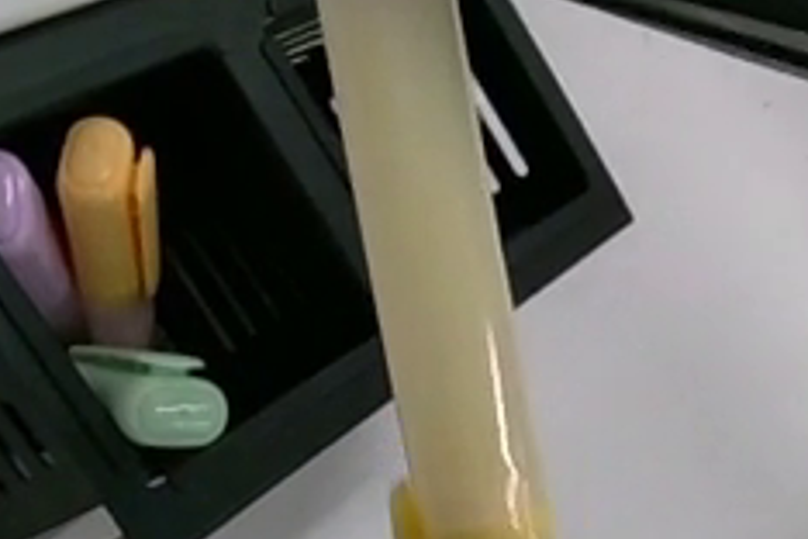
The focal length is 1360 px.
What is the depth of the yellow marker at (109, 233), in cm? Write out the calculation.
True size ≈ 1.9 cm
Edges: (67, 233), (157, 233)
Size in pixels = 157 − 67 = 90 px
Depth = focal length × true size / size in pixels = 1360 × 1.9 / 90 = 28.7 cm
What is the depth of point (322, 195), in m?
0.316
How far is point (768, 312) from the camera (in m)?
0.652
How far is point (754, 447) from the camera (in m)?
0.617
